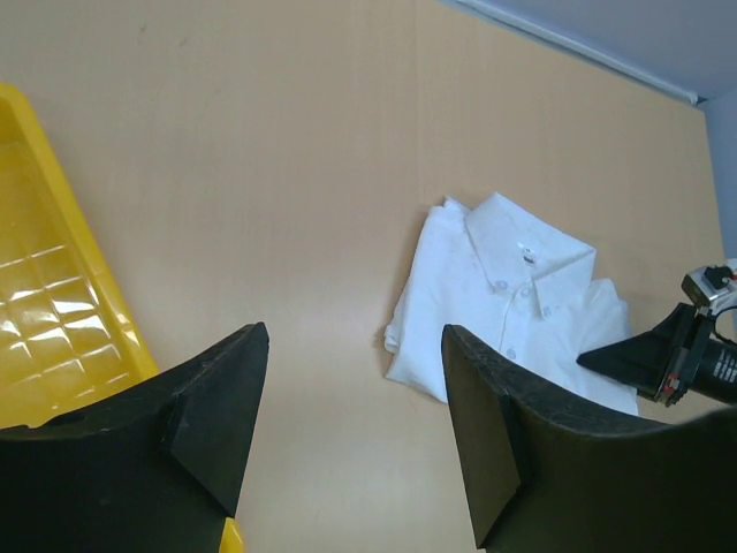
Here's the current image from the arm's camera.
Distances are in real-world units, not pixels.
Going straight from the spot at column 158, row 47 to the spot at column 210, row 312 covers 242 mm.
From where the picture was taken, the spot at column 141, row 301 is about 359 mm away.
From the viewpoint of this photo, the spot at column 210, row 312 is 381 mm away.
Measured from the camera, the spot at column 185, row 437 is 85 mm away.
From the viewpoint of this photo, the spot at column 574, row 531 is 61 mm away.
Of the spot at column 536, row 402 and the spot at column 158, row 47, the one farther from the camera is the spot at column 158, row 47.
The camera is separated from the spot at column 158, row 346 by 359 mm.
